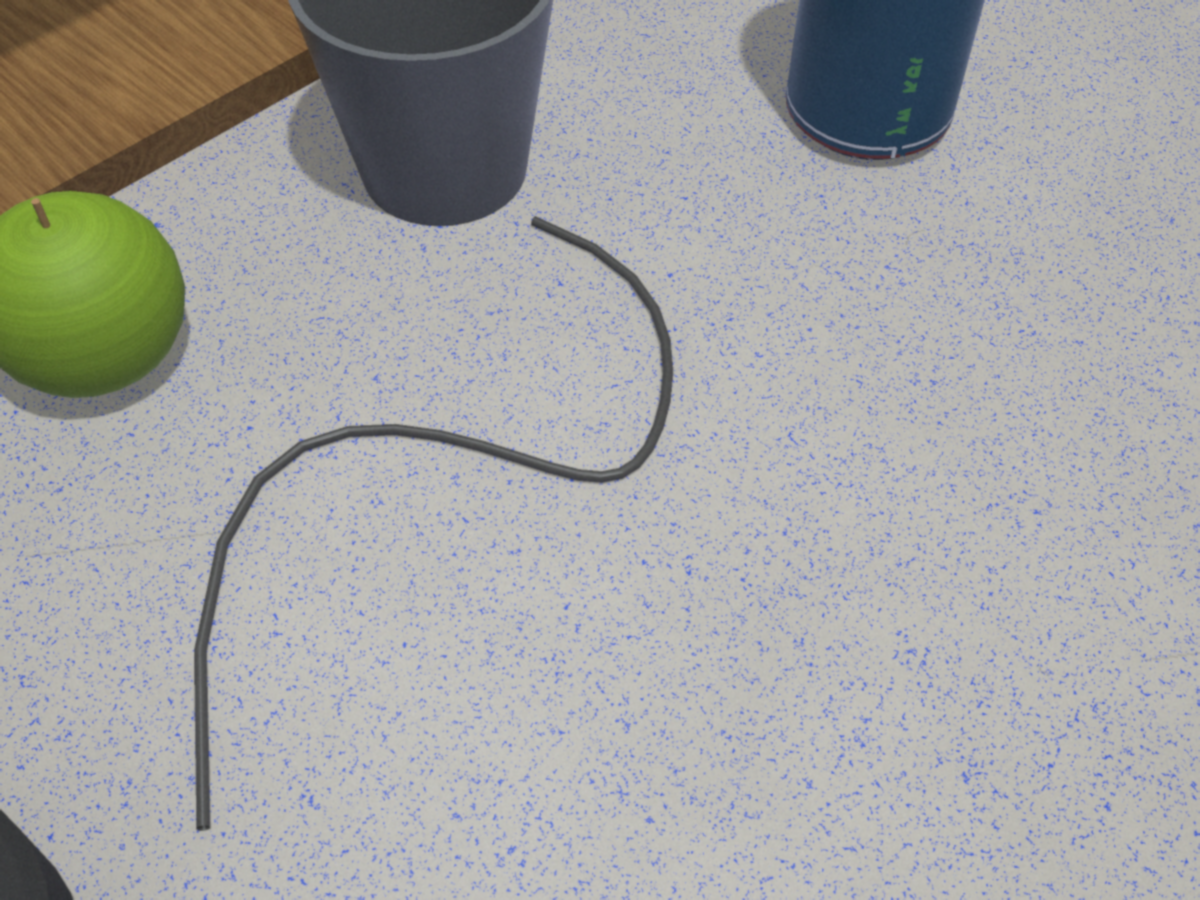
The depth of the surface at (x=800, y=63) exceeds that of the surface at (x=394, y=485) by 76 millimetres.
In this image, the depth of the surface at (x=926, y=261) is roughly 493 millimetres.
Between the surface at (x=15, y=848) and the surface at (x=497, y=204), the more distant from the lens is the surface at (x=497, y=204).
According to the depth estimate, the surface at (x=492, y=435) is 445 millimetres from the camera.
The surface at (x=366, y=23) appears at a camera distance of 497 millimetres.
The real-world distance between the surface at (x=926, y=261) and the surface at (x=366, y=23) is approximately 222 millimetres.
